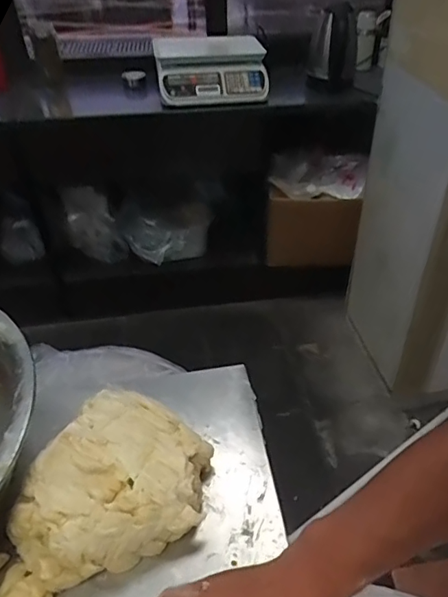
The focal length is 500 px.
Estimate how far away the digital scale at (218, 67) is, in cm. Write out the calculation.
Edge pixels: (157, 76), (266, 69)
Real size ≈ 36.1 cm
Apparent size = √((266 - 157)² + (76 - 69)²) = 109 px
Depth = focal length × real size / apparent size = 500 × 36.1 / 109 = 165.6 cm
